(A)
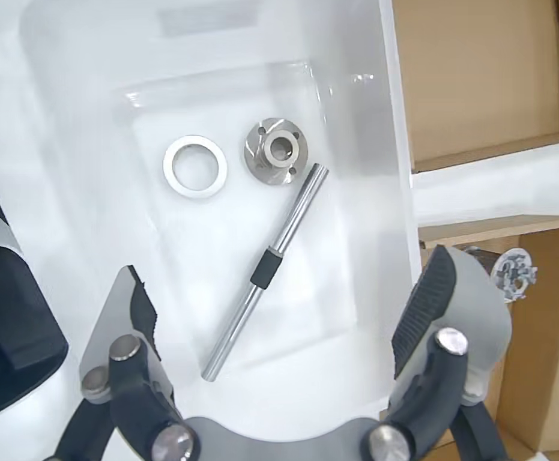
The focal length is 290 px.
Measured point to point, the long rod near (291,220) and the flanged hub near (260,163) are 6 cm apart.
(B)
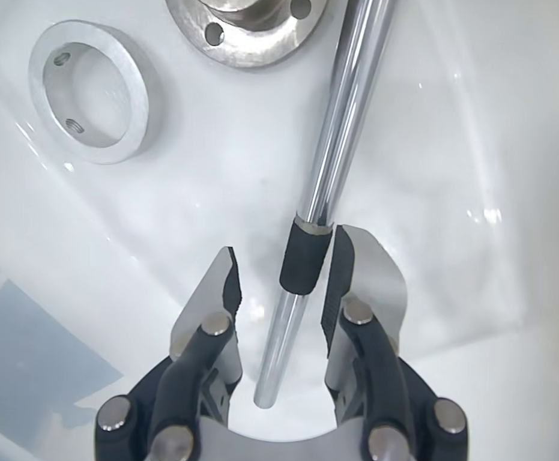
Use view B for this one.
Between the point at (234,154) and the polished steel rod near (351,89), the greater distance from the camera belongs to the point at (234,154).
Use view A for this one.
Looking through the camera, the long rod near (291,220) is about 28 cm away.
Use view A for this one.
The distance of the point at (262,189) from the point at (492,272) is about 24 cm.
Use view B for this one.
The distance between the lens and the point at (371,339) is 8 cm.
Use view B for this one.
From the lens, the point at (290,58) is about 11 cm away.
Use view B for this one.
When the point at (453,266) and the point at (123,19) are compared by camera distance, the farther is the point at (453,266).
